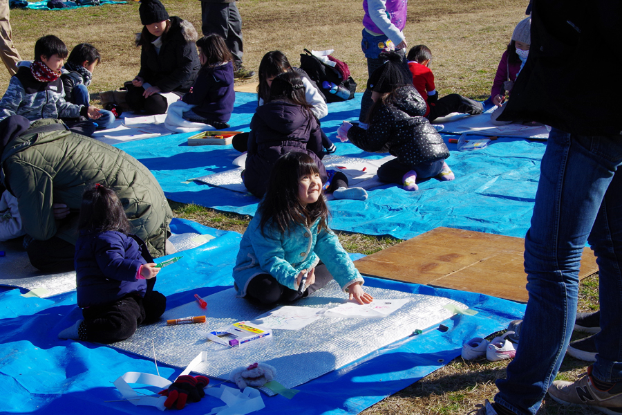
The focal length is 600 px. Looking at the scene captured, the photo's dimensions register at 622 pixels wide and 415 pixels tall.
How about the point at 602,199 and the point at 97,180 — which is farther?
the point at 97,180

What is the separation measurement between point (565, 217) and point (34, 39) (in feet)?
52.0

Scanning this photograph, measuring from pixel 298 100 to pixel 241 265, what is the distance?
200cm

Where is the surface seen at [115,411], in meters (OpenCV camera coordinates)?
(-0.69, 0.72, 2.13)

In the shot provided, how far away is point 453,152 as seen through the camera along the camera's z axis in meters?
5.87

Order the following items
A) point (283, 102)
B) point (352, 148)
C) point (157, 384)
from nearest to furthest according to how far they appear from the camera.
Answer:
point (157, 384) < point (283, 102) < point (352, 148)

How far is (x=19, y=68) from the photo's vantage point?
5512 millimetres

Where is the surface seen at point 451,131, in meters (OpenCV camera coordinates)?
(1.51, -0.81, 6.46)

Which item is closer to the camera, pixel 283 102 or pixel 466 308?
pixel 466 308

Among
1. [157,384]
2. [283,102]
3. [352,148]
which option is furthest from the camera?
[352,148]

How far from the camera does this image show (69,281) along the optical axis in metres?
3.54

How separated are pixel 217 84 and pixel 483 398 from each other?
5.25 m

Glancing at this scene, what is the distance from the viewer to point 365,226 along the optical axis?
4195 millimetres

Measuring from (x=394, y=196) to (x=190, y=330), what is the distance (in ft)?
7.83

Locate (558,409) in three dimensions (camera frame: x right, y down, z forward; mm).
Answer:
(853, 698, 2086)

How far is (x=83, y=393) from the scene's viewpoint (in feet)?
7.49

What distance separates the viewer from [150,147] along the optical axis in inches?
258

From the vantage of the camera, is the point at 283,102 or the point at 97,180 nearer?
the point at 97,180

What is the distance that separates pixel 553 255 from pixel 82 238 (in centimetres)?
205

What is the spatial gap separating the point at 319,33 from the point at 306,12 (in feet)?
14.7

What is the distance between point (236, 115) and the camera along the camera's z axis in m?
7.72

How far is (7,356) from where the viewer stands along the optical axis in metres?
2.53

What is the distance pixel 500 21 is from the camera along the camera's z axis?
16.8m
